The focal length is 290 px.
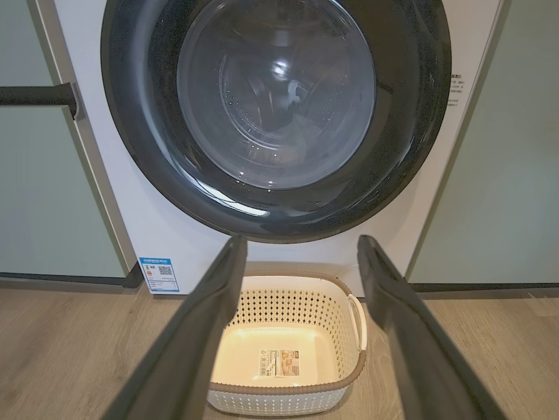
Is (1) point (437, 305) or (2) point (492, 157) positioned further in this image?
(1) point (437, 305)

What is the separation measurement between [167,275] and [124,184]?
245 mm

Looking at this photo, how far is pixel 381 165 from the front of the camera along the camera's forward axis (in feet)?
1.461

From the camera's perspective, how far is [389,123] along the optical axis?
0.412m

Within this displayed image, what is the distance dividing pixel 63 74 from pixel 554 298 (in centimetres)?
122.1

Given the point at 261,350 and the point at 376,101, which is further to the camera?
the point at 261,350

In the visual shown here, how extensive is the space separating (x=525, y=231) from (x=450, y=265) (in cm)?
16.9

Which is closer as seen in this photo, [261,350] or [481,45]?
[481,45]

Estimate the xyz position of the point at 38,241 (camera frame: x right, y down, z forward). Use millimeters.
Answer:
(-518, 67, 635)

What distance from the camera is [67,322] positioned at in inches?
27.67

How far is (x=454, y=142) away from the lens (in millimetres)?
450

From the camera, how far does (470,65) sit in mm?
379

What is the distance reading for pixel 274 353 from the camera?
60.5cm

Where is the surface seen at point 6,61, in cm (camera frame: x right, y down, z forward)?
(-40.0, -21.7, 41.7)

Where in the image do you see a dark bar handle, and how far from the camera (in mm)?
(2, 94), 454 mm

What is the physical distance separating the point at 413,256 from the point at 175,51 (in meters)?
0.590

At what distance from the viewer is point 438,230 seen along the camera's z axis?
0.560 metres

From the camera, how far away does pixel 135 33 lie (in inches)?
14.68
